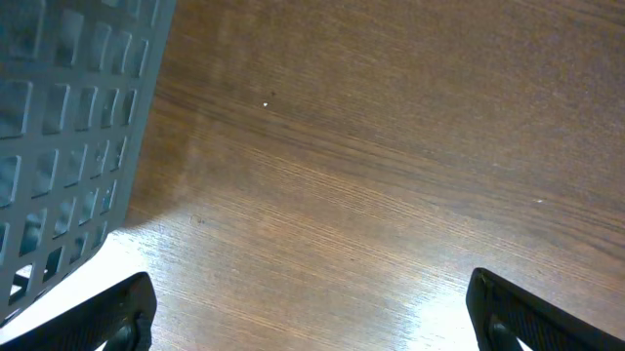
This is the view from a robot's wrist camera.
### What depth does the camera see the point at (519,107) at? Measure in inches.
Depth: 10.1 in.

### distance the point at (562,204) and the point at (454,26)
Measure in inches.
Somewhere around 6.9 in.

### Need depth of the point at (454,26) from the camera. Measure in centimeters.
I'd say 24.9 cm.

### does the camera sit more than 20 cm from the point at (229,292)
Yep.

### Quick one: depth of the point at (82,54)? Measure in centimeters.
I'd say 16.8 cm.

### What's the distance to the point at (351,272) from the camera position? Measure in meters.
Approximately 0.294 m.

